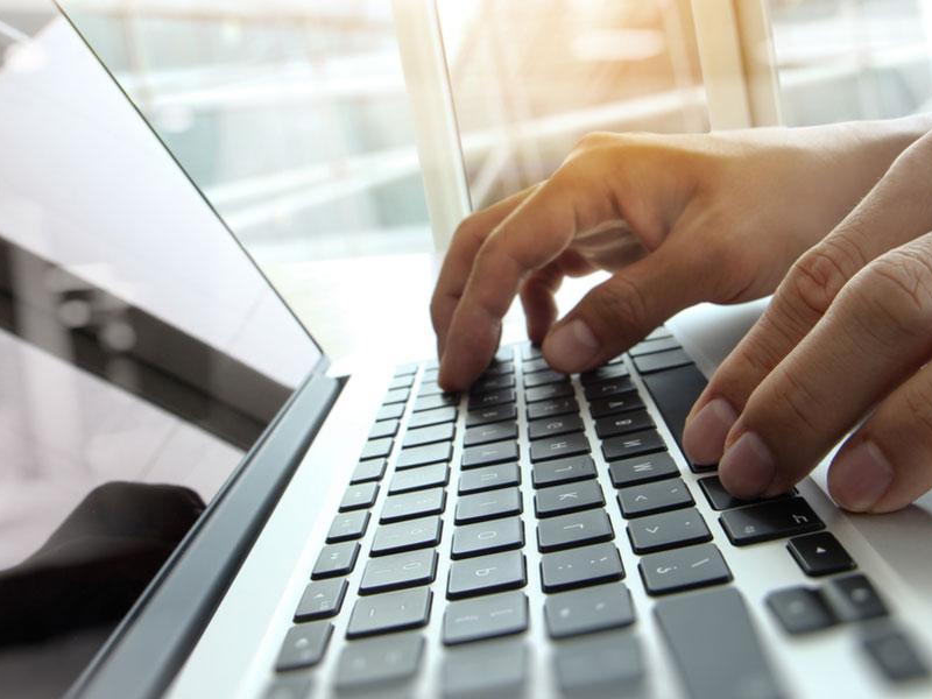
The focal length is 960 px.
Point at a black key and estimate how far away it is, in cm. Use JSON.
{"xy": [770, 522], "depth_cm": 15.9}
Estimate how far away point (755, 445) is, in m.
0.173
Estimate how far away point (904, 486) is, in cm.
15.4
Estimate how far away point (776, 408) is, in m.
0.173
